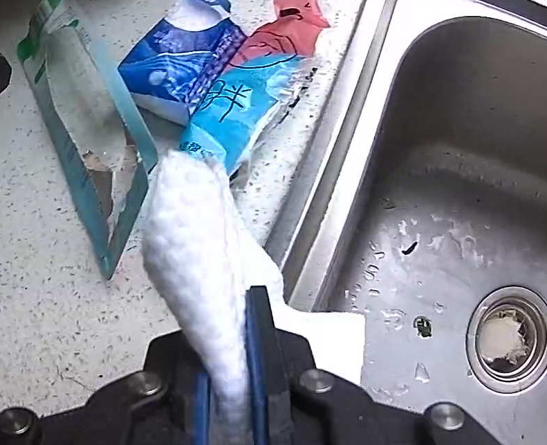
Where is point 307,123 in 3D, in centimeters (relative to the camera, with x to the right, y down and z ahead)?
(2.0, -5.6, 23.4)

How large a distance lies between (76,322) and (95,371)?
0.095ft

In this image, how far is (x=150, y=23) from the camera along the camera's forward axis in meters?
0.266

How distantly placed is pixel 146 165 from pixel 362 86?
0.449 ft

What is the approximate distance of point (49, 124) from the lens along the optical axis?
24.2cm

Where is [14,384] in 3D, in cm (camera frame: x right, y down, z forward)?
(-14.6, 9.8, 19.4)

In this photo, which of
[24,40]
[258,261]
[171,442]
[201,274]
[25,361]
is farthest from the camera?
[24,40]

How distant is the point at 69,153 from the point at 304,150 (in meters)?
0.142

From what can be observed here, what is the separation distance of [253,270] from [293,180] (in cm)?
10.7

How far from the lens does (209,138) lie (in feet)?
0.656

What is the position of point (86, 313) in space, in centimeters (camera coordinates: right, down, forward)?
(-10.0, 5.1, 20.6)

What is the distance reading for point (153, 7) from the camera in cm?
27.2

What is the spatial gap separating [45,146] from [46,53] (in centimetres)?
7.7

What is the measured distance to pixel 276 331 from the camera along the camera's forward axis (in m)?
0.098

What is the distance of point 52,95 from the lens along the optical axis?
0.243m

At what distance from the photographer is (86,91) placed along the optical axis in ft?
0.768

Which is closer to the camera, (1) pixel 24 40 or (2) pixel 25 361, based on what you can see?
(2) pixel 25 361

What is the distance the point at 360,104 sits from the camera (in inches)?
9.44

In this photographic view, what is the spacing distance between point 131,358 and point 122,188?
0.306 ft

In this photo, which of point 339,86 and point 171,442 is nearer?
point 171,442

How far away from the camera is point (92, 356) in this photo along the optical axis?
199mm

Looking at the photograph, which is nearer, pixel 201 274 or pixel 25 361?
pixel 201 274

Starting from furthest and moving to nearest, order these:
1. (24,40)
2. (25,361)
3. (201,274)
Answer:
(24,40), (25,361), (201,274)
